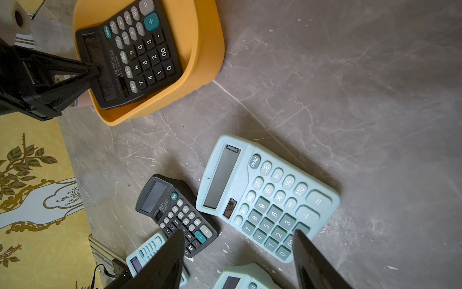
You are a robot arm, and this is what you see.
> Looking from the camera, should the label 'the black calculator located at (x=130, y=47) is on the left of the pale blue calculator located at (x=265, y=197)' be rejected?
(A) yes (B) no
(B) no
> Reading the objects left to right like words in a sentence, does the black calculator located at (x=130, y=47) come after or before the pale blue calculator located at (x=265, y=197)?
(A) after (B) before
(B) before
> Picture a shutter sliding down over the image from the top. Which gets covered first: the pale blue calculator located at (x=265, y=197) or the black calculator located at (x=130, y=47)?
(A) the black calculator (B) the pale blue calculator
(A) the black calculator
